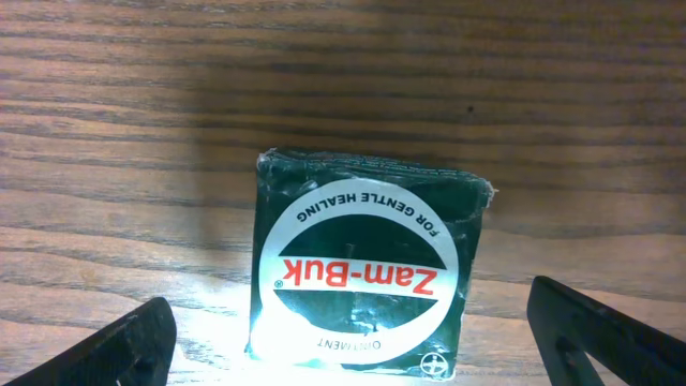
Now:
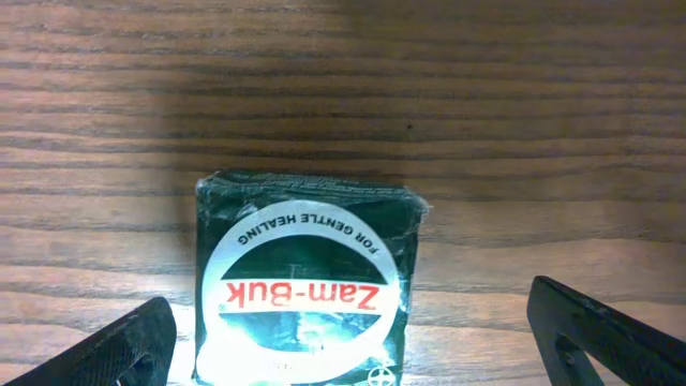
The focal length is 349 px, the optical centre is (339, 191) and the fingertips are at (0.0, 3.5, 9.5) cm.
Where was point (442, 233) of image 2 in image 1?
[497, 220]
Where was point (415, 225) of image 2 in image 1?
[480, 209]
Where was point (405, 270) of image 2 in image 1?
[466, 255]
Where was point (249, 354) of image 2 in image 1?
[301, 332]
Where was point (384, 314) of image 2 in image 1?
[440, 300]
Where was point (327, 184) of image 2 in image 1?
[389, 164]
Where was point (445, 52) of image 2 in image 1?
[514, 30]
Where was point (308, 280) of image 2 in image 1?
[365, 261]
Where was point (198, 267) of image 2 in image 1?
[257, 242]
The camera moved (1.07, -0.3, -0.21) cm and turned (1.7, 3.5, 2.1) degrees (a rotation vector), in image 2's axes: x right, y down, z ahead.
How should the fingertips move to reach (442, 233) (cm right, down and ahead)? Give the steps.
Match in image 1: (497, 220)
Lens distortion: small
Without the rotation = (497, 220) rotated by (-1.7, -3.5, -2.1) degrees = (473, 224)
Parallax in x = 473 - 442 = 31 px
Pixels from centre = 473 - 339 = 134 px
Depth = (focal length * move right - pixels from centre * move ahead) / parallax = (349 * 1.07 - 134 * (-0.21)) / 31 = (373.43 - (-28.14)) / 31 = 401.57 / 31 = 13.0 cm
Right of the camera = (x - centre x) * depth / focal length = (442 - 339) * 13.0 / 349 = 3.8 cm
Down from the camera = (y - centre y) * depth / focal length = (233 - 191) * 13.0 / 349 = 1.6 cm
Offset = (right, down, depth) - fingertips = (3.8, 1.6, 13.0) - (0.0, 3.5, 9.5) = (3.8, -1.9, 3.5) cm
Between the fingers? no
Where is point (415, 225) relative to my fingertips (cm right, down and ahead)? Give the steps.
Match in image 1: (480, 209)
Lens distortion: small
Without the rotation = (480, 209) rotated by (-1.7, -3.5, -2.1) degrees = (457, 214)
Parallax in x = 457 - 415 = 42 px
Pixels from centre = 457 - 339 = 118 px
Depth = (focal length * move right - pixels from centre * move ahead) / parallax = (349 * 1.07 - 118 * (-0.21)) / 42 = (373.43 - (-24.78)) / 42 = 398.21 / 42 = 9.5 cm
Right of the camera = (x - centre x) * depth / focal length = (415 - 339) * 9.5 / 349 = 2.1 cm
Down from the camera = (y - centre y) * depth / focal length = (225 - 191) * 9.5 / 349 = 0.9 cm
Offset = (right, down, depth) - fingertips = (2.1, 0.9, 9.5) - (0.0, 3.5, 9.5) = (2.1, -2.6, 0.0) cm
Between the fingers? no
